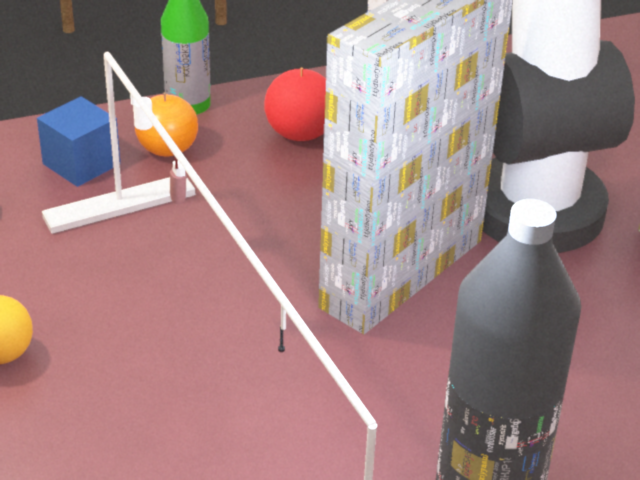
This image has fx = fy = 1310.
- Distance from pixel (438, 472) to the box at (406, 149)? Reply in plain English.
- Around 287 millimeters, point to point.
- Distance from the cube at (77, 141) to the plug at (178, 184)? Reply in plain English.
- Around 259 millimeters, point to point.
- Distance from the cap at (142, 116) to pixel (26, 91)? Reply in plain English.
- Around 1887 millimeters, point to point.
- Distance from pixel (540, 266) to pixel (255, 202)? Reply in plain English.
- Around 558 millimeters, point to point.
- Distance from pixel (536, 421) to pixel (226, 114)? Reply in plain English.
- Around 696 millimeters, point to point.
- From where this photo was taken, how far away is the plug at (178, 184)? Reply in plain English.
- Roughly 1173 millimeters.
- Report the depth value at the cap at (142, 116). Reply in plain English.
- Approximately 1240 millimeters.
